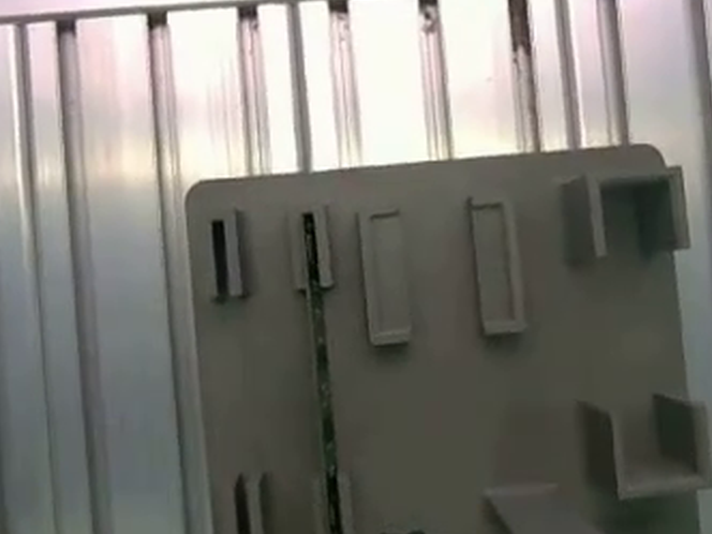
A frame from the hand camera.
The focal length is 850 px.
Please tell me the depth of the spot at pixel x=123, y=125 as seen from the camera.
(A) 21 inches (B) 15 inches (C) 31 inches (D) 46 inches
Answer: (B)
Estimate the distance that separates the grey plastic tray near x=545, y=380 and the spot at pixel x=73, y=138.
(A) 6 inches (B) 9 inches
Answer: (B)
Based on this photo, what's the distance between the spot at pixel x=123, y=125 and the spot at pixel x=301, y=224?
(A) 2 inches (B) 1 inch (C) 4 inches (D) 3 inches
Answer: (C)
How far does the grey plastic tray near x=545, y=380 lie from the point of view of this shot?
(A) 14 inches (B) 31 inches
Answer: (A)
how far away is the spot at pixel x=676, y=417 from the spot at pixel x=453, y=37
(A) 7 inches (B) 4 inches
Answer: (A)
